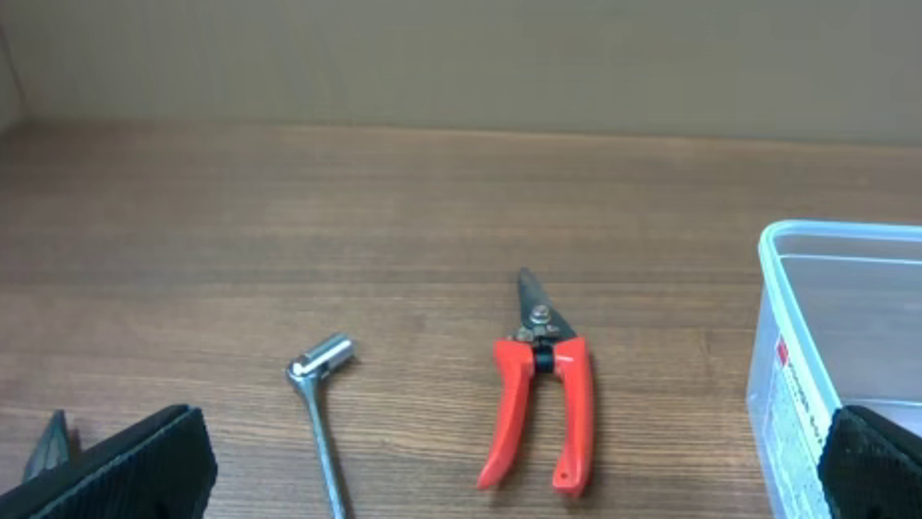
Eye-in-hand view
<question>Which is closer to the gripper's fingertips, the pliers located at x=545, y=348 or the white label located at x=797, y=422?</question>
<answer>white label</answer>
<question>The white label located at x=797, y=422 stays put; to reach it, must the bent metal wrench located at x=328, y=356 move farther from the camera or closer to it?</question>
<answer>closer</answer>
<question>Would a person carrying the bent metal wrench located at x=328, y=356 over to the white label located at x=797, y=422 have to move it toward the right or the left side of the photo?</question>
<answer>right</answer>
